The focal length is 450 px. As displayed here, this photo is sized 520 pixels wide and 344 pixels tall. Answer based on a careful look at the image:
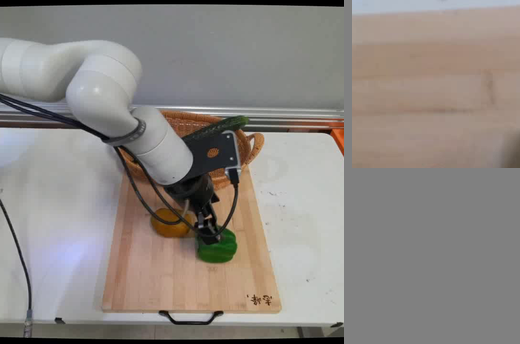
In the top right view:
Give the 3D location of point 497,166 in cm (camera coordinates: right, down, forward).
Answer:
(3.7, 5.0, 26.5)

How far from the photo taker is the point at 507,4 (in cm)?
30.2

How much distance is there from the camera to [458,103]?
28.1cm

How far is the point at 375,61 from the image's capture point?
0.982 ft

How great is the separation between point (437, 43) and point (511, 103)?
0.208ft

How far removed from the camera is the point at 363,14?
31.6 cm

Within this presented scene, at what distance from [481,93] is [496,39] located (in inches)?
1.52

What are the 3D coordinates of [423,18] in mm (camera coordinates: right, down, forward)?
(-8, -44, 306)

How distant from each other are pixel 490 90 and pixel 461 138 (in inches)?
1.42

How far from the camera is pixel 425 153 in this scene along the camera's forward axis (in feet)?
0.895

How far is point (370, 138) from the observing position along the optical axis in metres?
0.281

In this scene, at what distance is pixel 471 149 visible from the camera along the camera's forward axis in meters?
0.270

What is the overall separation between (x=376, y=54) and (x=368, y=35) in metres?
0.016

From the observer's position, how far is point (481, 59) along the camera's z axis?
0.290m

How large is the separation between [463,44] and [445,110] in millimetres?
46

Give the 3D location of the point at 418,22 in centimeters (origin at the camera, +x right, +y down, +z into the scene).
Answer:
(-1.2, -4.1, 30.5)

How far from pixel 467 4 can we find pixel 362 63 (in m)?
0.081

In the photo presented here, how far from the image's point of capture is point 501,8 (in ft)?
0.989
